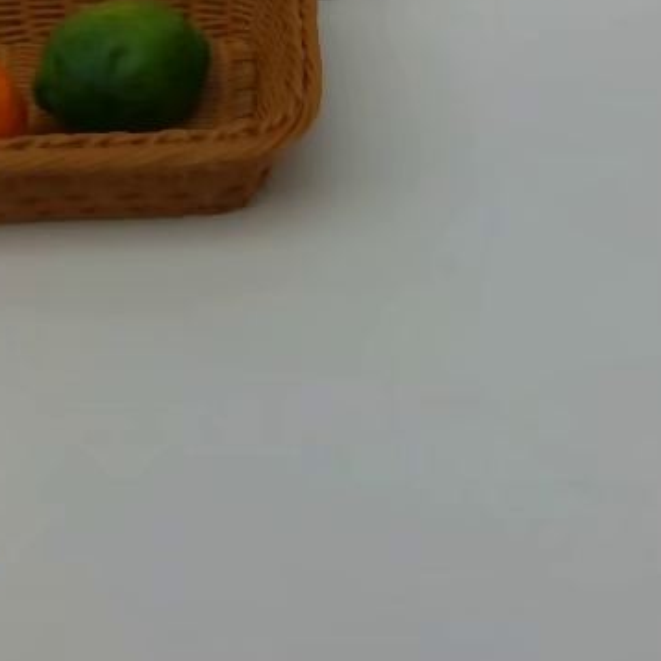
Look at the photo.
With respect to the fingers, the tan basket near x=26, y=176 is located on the left.
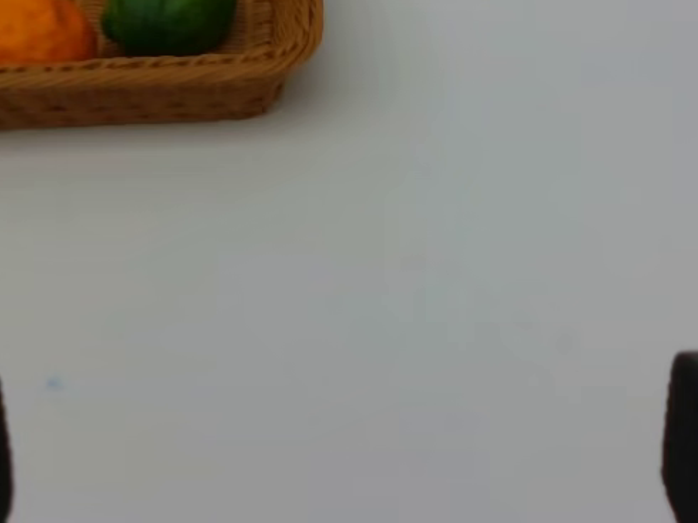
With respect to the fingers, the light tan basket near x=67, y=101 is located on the left.
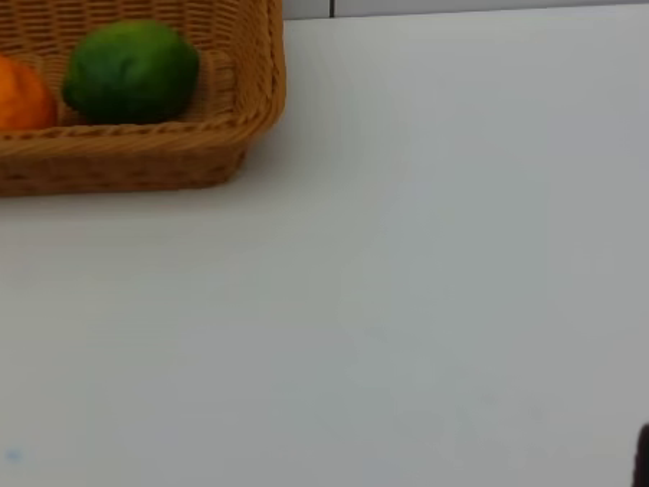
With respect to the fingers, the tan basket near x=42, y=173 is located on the left.
